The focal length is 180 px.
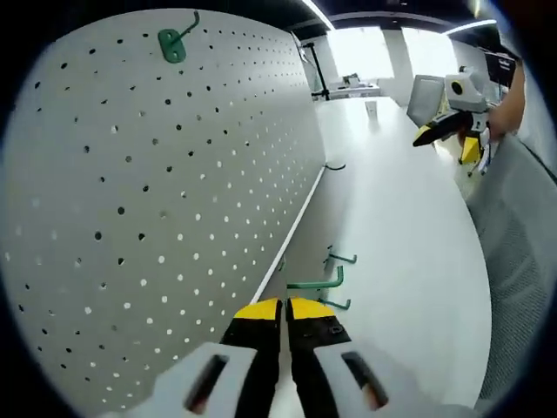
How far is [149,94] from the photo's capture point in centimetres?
9.3

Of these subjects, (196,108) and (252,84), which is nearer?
(196,108)

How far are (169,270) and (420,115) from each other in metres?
1.23

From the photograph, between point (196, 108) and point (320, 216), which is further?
point (320, 216)

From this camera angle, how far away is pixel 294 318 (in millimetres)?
77

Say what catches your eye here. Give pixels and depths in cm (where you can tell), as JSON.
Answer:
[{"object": "white pegboard", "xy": [165, 200], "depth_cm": 12.5}, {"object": "white table", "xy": [409, 226], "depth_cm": 25.4}, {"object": "green hook", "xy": [317, 285]}]

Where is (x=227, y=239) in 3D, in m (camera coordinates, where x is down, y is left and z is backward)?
(0.029, 0.057, -0.191)

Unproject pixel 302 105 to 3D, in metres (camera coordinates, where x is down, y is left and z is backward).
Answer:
(-0.225, -0.046, -0.339)

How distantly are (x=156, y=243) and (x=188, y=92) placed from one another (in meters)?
0.13

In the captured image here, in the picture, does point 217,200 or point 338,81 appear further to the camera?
point 338,81

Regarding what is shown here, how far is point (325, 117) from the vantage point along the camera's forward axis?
3.247ft

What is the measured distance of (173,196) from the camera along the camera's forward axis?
0.13 meters

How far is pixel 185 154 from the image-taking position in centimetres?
13.7

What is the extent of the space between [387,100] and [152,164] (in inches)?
68.36

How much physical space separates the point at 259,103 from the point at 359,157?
0.37 meters

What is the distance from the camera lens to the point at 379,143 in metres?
0.52

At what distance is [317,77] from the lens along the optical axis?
1.64 m

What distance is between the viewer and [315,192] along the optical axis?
40.5 cm
